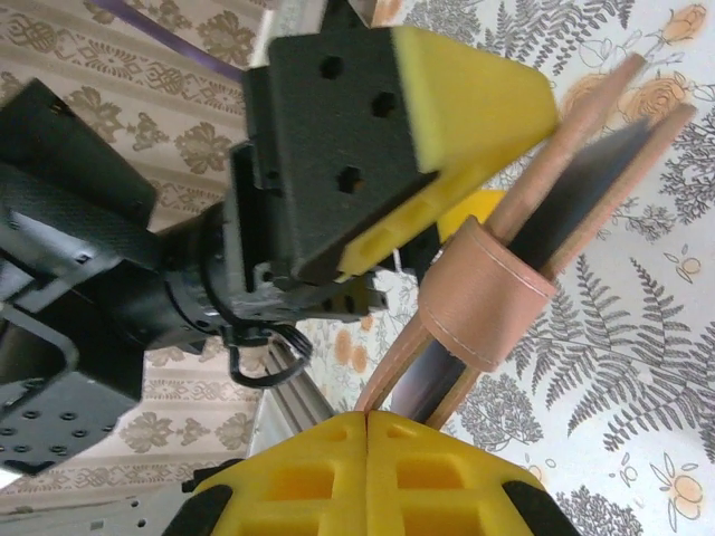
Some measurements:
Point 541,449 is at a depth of 256 millimetres.
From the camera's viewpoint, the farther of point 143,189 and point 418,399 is point 143,189.
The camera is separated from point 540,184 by 91 millimetres.
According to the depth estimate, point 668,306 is 209 millimetres from the camera.
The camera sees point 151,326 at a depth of 190 millimetres.
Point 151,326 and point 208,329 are 26 millimetres apart.
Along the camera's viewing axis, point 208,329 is 187 millimetres out.
